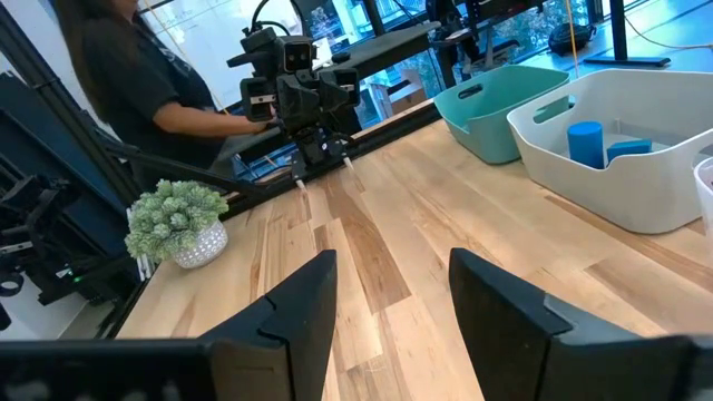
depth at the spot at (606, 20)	370.1 cm.
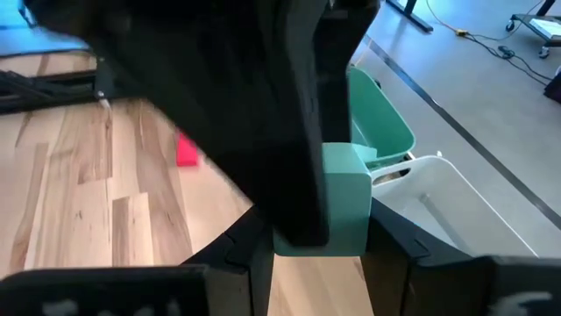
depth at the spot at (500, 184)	157.6 cm.
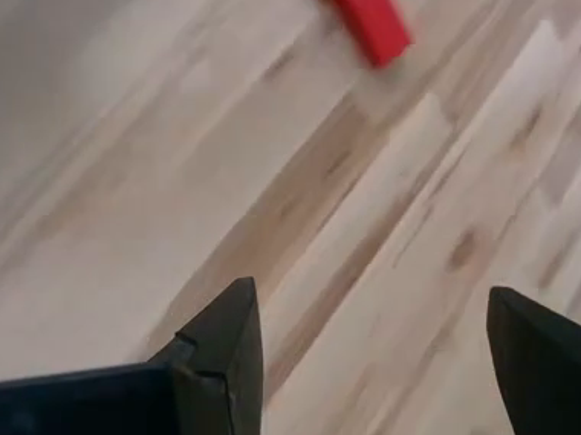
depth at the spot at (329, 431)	31.7 cm.
